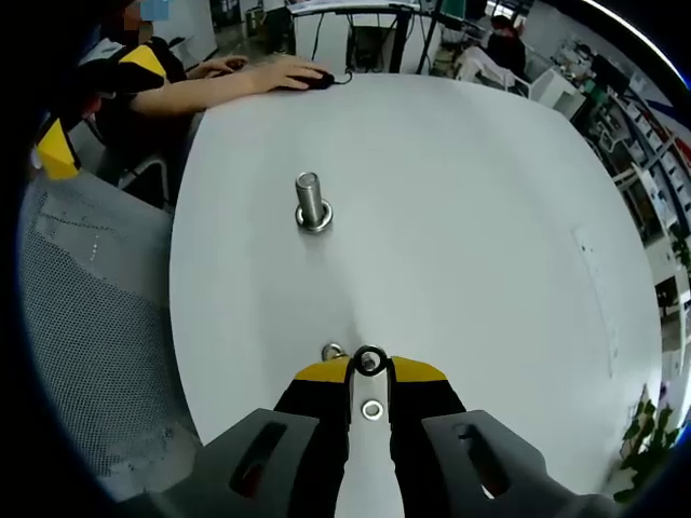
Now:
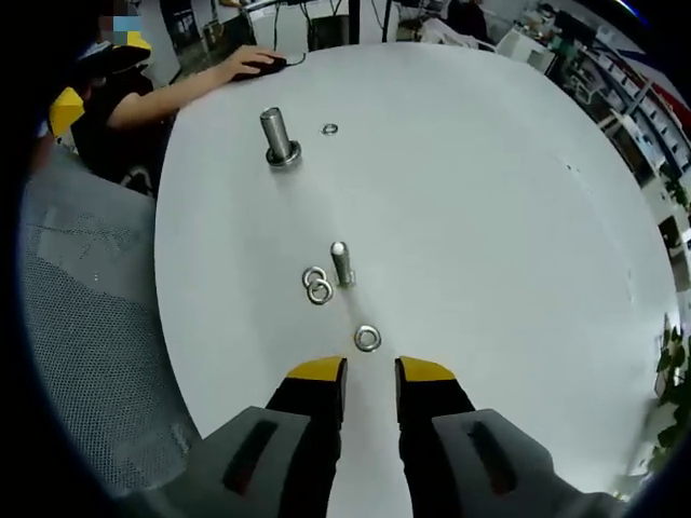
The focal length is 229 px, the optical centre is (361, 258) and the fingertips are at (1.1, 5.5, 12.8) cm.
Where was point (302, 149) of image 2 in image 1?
[334, 214]
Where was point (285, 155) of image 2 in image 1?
[316, 220]
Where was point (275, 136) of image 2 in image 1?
[310, 203]
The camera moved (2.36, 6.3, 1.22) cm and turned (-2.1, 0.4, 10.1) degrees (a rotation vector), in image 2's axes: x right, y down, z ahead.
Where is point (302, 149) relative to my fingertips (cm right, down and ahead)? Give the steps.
In image 1: (334, 214)
Lens distortion: too large to triangulate
Depth by eye ≈ 22.2 cm
Right of the camera ≈ -6.3 cm
Down from the camera ≈ -11.8 cm
Offset = (right, down, depth) − fingertips = (-6.3, -11.8, 22.2) − (1.1, 5.5, 12.8) = (-7.4, -17.3, 9.4) cm
Between the fingers? no
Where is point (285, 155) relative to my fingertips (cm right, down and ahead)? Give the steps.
In image 1: (316, 220)
Lens distortion: too large to triangulate
Depth by eye ≈ 19.5 cm
Right of the camera ≈ -7.2 cm
Down from the camera ≈ -9.8 cm
Offset = (right, down, depth) − fingertips = (-7.2, -9.8, 19.5) − (1.1, 5.5, 12.8) = (-8.3, -15.3, 6.7) cm
Between the fingers? no
